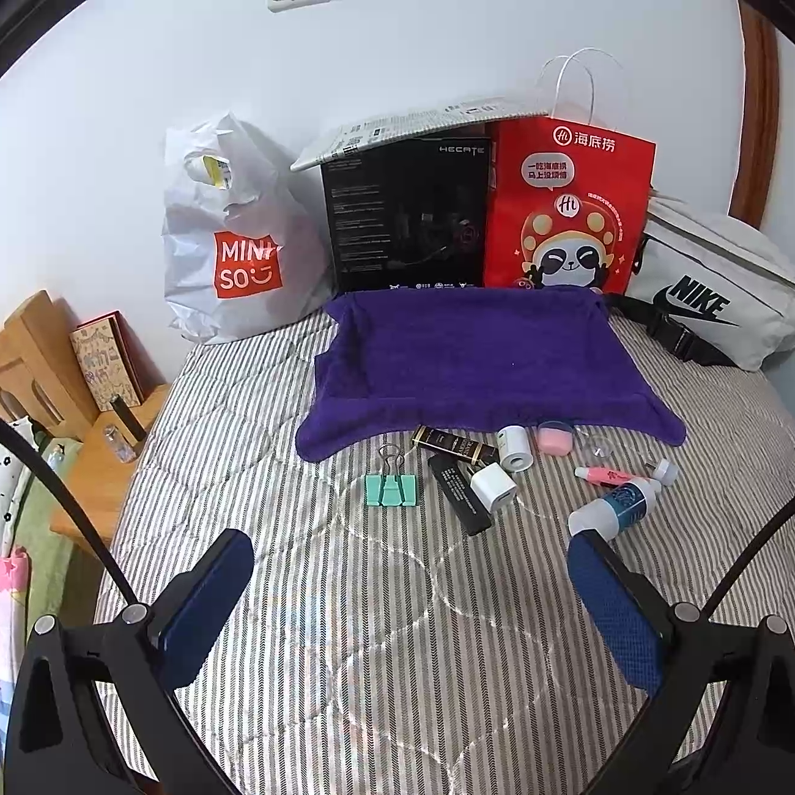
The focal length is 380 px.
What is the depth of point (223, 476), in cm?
33.4
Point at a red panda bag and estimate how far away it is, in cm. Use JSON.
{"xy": [569, 191], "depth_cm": 38.6}
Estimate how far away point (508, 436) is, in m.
0.32
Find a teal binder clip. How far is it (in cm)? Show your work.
Position in the image: (392, 490)
Edge pixels: (366, 475), (414, 475)
Size in the image = 414 − 366 = 48 px
Real size ≈ 4.0 cm
Distance from the camera = focal length × real size ÷ size in the image = 380 × 4.0 ÷ 48 = 31.7 cm
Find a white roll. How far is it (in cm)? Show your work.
Position in the image: (514, 440)
Edge pixels: (511, 425), (518, 472)
Size in the image = √((518 − 511)² + (472 − 425)²) = 48 px
Real size ≈ 4.1 cm
Distance from the camera = focal length × real size ÷ size in the image = 380 × 4.1 ÷ 48 = 32.5 cm
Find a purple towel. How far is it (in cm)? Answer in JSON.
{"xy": [473, 360], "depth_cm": 41.9}
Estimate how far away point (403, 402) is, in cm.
33.6
